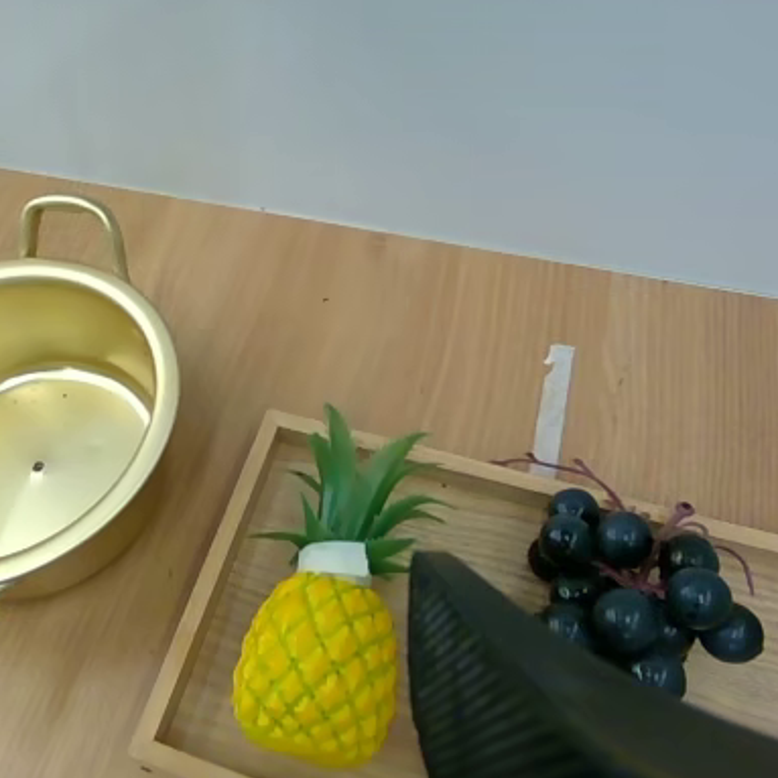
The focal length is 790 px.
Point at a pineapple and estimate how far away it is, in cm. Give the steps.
Position in the image: (317, 665)
Opposite edges: (295, 754), (361, 463)
Apparent size = sqrt((361 - 295)^2 + (754 - 463)^2) = 298 px
Real size: about 11.1 cm
Distance from the camera = focal length * real size / apparent size = 790 * 11.1 / 298 = 29.4 cm
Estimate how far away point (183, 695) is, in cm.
32.1
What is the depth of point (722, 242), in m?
0.399
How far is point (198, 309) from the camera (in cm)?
45.0
